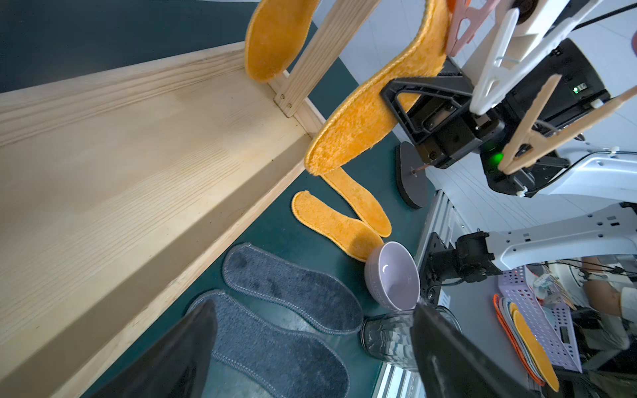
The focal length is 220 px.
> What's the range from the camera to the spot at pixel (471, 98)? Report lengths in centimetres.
Looks like 19.1 centimetres.
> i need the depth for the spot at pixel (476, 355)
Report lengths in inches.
Its depth is about 2.7 inches.
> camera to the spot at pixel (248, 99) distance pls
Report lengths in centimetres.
Somewhere near 42.6 centimetres.
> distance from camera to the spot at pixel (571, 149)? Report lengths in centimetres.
The depth is 28.3 centimetres.
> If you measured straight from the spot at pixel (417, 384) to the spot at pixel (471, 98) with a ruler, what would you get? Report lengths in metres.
0.466 metres
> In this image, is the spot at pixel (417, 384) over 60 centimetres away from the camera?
no
